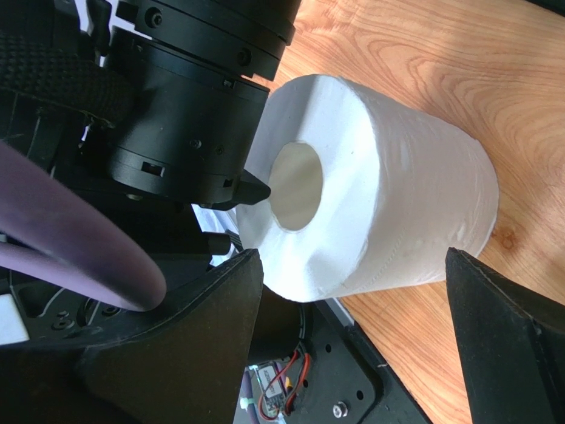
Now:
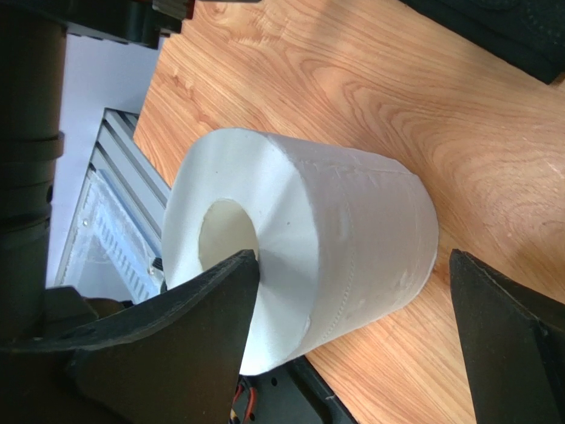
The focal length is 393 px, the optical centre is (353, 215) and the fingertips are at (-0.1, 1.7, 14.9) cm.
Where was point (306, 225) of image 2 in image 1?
[369, 152]
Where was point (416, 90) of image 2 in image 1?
[478, 59]
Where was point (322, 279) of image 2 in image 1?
[380, 204]
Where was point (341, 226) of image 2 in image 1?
[402, 159]
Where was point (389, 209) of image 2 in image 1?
[447, 159]
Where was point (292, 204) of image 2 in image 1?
[357, 134]
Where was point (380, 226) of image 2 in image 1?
[437, 172]
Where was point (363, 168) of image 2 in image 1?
[424, 119]
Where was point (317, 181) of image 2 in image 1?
[381, 116]
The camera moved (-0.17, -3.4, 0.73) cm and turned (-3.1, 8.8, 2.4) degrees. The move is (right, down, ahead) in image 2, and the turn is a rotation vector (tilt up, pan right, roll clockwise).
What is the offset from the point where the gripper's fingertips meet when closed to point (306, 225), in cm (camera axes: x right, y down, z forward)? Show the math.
In image 1: (369, 152)
Lens distortion: small
Without the rotation = (369, 152) rotated by (3.1, -8.8, -2.4) degrees = (305, 130)
Parallax in y = 130 - 225 = -95 px
Pixels from centre = 130 - 215 = -85 px
Depth = (focal length * move down - pixels from centre * move ahead) / parallax = (393 * (-3.4) - (-85) * 0.73) / (-95) = (-1336.2 - (-62.05)) / (-95) = -1274.15 / (-95) = 13.4 cm
Right of the camera = (x - centre x) * depth / focal length = (306 - 353) * 13.4 / 393 = -1.6 cm
Down from the camera = (y - centre y) * depth / focal length = (225 - 215) * 13.4 / 393 = 0.3 cm
From the fingertips = (right, down, depth) - fingertips = (-1.6, 0.3, 13.4) - (-0.1, 1.7, 14.9) = (-1.5, -1.4, -1.5) cm
Between the fingers? no
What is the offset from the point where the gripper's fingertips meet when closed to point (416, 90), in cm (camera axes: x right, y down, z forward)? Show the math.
In image 1: (478, 59)
Lens distortion: small
Without the rotation = (478, 59) rotated by (3.1, -8.8, -2.4) degrees = (409, 36)
Parallax in y = 36 - 90 = -54 px
Pixels from centre = 36 - 215 = -179 px
Depth = (focal length * move down - pixels from centre * move ahead) / parallax = (393 * (-3.4) - (-179) * 0.73) / (-54) = (-1336.2 - (-130.67)) / (-54) = -1205.53 / (-54) = 22.3 cm
Right of the camera = (x - centre x) * depth / focal length = (416 - 353) * 22.3 / 393 = 3.6 cm
Down from the camera = (y - centre y) * depth / focal length = (90 - 215) * 22.3 / 393 = -7.1 cm
From the fingertips = (right, down, depth) - fingertips = (3.6, -7.1, 22.3) - (-0.1, 1.7, 14.9) = (3.7, -8.8, 7.4) cm
Between the fingers? no
